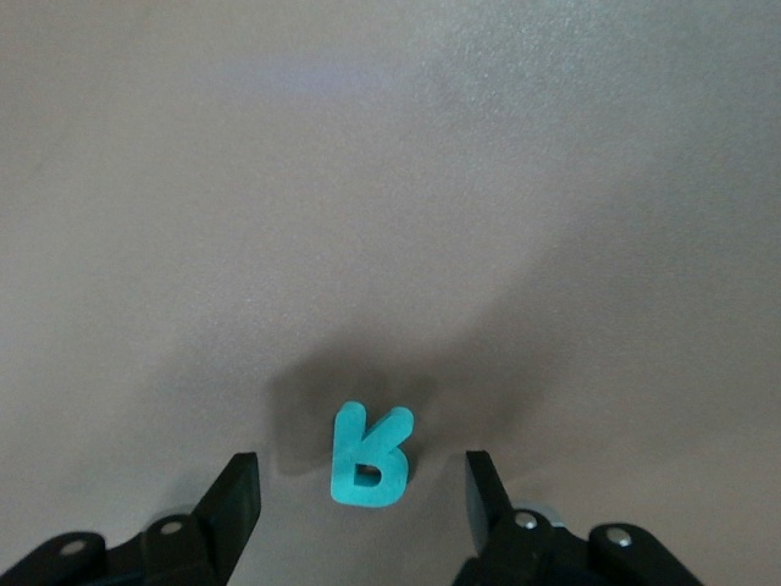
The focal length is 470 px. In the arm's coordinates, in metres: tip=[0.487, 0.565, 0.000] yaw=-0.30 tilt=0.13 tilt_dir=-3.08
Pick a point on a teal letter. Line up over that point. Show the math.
Teal letter: pixel (359, 448)
Where the gripper would land: (362, 466)
Gap right in the image ≈ 0.000 m
Gap up in the image ≈ 0.010 m
Image right, in the arm's axes = (cos(yaw), sin(yaw)) = (cos(-0.30), sin(-0.30)) = (0.955, -0.296)
Image up, in the arm's axes = (-sin(yaw), cos(yaw)) = (0.296, 0.955)
Move = gap right · image right + gap up · image up = 0.000 · (0.955, -0.296) + 0.010 · (0.296, 0.955) = (0.003, 0.010) m
Goal = tip + move = (0.487, 0.565) + (0.003, 0.010) = (0.490, 0.575) m
Distance to move = √(0.003² + 0.010²) = 0.010 m
Already lined up (within 0.02 m)? 0.010 < 0.02, so yes
